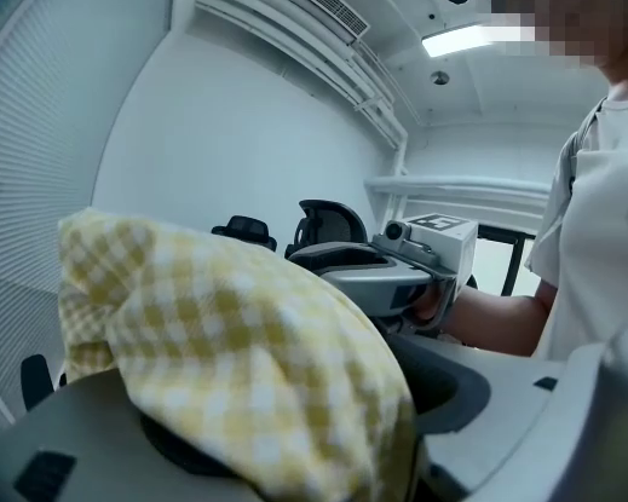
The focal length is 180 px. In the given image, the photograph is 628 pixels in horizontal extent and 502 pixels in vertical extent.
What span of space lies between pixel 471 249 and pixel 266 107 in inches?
83.26

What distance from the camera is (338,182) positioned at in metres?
2.289

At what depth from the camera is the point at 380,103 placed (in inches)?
67.76

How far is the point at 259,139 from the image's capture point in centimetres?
158.6

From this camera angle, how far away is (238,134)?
4.764 ft

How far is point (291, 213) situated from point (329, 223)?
4.823ft

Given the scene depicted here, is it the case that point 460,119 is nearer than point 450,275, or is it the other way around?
point 450,275

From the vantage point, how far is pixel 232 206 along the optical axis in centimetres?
157.8

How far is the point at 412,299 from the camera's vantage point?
0.450 feet

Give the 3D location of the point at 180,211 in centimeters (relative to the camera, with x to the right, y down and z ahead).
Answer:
(-108.6, -32.3, 129.0)

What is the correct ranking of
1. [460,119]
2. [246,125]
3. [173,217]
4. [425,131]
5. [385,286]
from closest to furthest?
1. [385,286]
2. [173,217]
3. [246,125]
4. [460,119]
5. [425,131]

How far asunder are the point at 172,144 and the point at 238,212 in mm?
816

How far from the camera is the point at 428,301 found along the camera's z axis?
14.5cm

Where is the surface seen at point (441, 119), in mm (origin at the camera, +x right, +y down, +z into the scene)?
(1886, -1985, 2017)

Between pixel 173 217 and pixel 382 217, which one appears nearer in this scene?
pixel 173 217

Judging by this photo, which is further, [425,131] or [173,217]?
[425,131]

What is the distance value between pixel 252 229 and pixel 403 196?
2.134 metres

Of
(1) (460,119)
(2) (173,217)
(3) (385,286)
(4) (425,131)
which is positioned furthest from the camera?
(4) (425,131)

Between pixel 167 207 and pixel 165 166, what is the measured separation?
0.326m

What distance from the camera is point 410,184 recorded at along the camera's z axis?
204.2 cm

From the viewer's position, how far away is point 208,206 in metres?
1.438

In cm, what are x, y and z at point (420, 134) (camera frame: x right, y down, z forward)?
(162.2, -179.2, 226.2)

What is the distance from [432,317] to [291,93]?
2392 millimetres
